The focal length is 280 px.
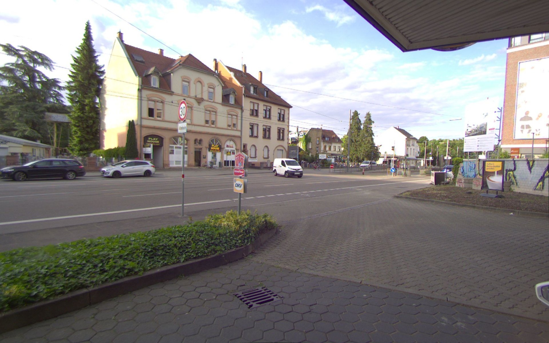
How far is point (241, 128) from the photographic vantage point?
4483cm

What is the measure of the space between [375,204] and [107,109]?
38956 millimetres

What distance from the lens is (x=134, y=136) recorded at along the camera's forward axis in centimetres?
3234

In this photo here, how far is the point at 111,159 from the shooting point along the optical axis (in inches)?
1231

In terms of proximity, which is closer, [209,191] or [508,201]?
[508,201]

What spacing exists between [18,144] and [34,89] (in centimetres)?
3996

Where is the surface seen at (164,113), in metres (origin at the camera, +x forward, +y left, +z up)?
(34.90, 13.91, 7.14)

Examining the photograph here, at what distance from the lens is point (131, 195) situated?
12288mm

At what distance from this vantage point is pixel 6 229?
6661mm

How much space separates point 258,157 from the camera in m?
48.0

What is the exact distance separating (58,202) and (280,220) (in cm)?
809

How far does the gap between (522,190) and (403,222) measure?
1211 cm

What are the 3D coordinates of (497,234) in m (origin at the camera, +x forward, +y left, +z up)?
(6.21, -4.88, -1.30)

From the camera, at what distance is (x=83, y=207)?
943 centimetres

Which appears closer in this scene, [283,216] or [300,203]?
[283,216]

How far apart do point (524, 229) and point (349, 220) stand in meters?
3.99

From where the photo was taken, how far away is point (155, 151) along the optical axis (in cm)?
3644

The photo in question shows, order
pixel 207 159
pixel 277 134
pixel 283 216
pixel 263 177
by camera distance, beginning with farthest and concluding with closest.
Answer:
1. pixel 277 134
2. pixel 207 159
3. pixel 263 177
4. pixel 283 216

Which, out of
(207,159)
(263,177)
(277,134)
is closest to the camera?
(263,177)

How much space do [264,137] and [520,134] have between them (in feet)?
113

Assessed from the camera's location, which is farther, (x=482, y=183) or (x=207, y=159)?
(x=207, y=159)

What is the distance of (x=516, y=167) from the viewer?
15.8m

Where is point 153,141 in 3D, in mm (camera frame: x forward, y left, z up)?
(34445, 15048, 3726)
